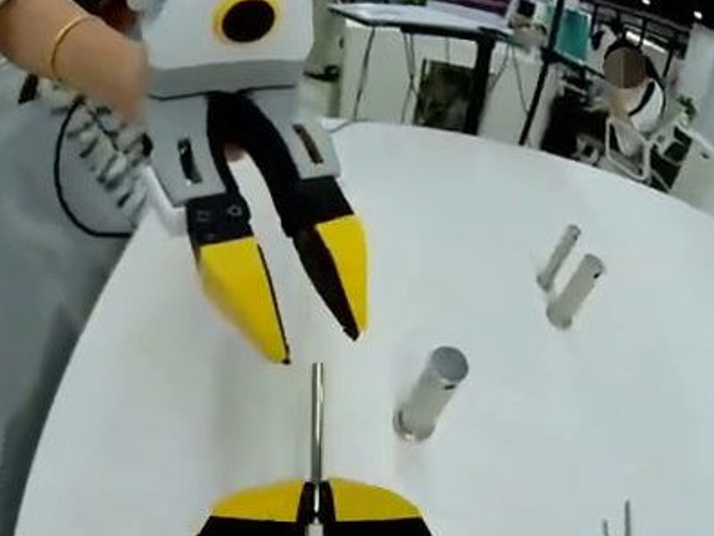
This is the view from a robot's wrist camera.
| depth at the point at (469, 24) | 511 mm |
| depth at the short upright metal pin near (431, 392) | 168 mm |
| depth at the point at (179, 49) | 126 mm |
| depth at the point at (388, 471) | 185 mm |
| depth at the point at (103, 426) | 174 mm |
